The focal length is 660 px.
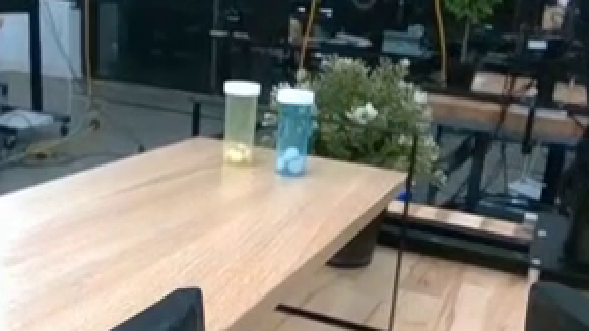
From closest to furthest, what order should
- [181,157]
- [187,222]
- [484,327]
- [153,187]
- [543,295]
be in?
[543,295] → [187,222] → [153,187] → [181,157] → [484,327]

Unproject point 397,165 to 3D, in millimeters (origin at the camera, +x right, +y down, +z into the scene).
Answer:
(99, 1, 634)

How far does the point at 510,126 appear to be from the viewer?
6.967ft

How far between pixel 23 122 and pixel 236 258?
3537 mm

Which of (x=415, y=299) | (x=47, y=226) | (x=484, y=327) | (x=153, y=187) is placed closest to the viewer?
(x=47, y=226)

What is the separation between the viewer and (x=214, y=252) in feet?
1.117

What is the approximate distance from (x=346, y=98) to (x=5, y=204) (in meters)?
0.351

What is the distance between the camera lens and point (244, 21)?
432.2 centimetres

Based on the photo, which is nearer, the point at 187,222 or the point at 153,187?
the point at 187,222

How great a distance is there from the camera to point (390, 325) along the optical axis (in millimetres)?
575

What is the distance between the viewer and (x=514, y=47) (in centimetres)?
237.7

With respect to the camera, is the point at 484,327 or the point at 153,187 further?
the point at 484,327

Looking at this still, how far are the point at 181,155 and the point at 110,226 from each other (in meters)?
0.163

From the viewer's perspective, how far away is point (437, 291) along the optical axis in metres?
0.662

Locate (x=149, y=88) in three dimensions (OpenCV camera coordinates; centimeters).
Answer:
(-101.4, -53.3, 465.2)

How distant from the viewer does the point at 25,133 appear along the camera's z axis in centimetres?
360.7

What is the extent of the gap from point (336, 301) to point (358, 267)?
98 millimetres

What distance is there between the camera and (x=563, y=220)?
812mm

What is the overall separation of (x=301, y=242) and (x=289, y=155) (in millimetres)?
138

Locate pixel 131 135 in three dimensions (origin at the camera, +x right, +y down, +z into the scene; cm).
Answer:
(-96.4, -17.5, 391.2)

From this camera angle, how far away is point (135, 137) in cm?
386.7

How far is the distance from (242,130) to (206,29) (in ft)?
13.512
